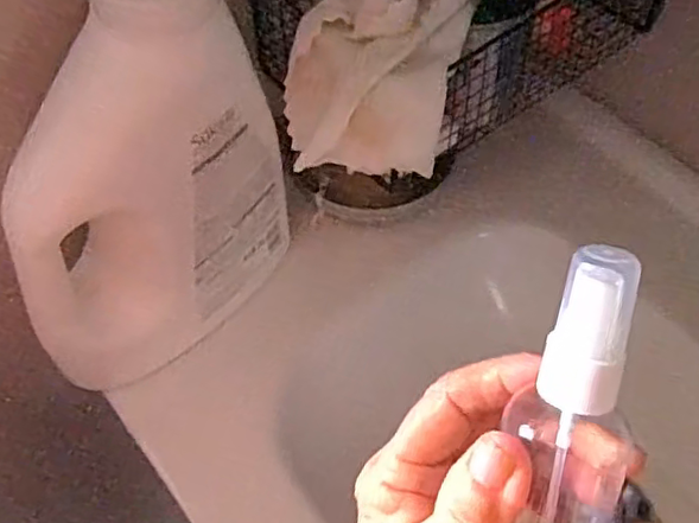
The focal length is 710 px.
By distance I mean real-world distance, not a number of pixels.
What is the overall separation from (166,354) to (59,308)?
0.275ft

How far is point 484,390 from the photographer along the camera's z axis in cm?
23.2

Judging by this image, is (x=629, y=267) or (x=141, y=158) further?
(x=141, y=158)

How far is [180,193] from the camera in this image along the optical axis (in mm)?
416

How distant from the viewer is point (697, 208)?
56.3 cm

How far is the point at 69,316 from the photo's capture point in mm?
451

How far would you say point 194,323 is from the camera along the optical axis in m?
0.504

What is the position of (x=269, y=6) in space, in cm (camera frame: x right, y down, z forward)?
(-5.5, -17.6, 49.7)

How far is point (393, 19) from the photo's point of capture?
15.67 inches

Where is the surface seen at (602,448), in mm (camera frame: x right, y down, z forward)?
(83, 62, 229)

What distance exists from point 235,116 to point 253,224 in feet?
0.329

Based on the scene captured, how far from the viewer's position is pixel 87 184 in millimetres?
381

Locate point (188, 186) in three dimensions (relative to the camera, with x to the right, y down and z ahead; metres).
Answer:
(-0.091, -0.043, 0.415)

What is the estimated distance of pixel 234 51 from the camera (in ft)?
1.290

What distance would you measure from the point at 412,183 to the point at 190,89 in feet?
0.699

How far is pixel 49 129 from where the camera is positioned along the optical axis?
368mm

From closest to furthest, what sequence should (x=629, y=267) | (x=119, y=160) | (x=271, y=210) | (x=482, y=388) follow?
(x=629, y=267)
(x=482, y=388)
(x=119, y=160)
(x=271, y=210)

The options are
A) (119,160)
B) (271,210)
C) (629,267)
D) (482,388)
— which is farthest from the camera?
(271,210)

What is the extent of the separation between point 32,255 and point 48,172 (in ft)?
0.160

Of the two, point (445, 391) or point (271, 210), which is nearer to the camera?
point (445, 391)

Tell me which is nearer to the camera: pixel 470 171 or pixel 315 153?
pixel 315 153

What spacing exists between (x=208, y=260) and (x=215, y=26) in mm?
161

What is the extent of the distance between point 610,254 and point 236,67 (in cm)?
27.0
